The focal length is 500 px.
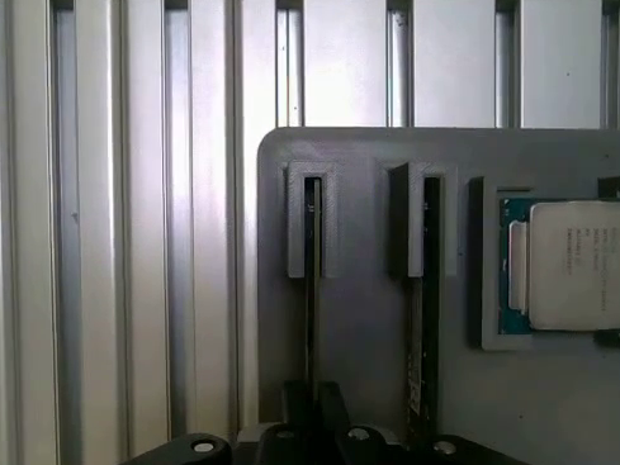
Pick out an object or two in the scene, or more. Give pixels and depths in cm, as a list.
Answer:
- raised slotted block [296, 228]: 14.9 cm
- silver slatted metal table [96, 252]: 17.2 cm
- flat grey tray [364, 352]: 17.2 cm
- ram [312, 302]: 16.1 cm
- square silver-lidded processor [587, 265]: 16.6 cm

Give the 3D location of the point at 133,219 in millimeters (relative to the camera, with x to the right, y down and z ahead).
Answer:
(-63, -4, 174)

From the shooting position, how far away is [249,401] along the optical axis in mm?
176

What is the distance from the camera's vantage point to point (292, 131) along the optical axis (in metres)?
0.171

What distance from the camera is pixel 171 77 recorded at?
0.177 meters

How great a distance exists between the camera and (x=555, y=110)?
0.187m

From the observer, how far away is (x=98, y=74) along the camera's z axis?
0.173 m

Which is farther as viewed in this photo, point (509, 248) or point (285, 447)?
point (509, 248)

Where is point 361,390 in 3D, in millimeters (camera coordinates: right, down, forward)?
(18, 54, 171)

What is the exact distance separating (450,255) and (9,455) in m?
0.166

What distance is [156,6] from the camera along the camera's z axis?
174 millimetres

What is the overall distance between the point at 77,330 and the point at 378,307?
0.352 feet

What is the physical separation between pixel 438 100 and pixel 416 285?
6.8 centimetres

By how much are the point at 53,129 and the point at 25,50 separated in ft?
0.098

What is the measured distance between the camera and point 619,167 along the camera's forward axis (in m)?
0.181

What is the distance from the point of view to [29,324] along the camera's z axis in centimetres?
16.9

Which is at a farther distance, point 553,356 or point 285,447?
point 553,356

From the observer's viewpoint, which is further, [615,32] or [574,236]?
[615,32]
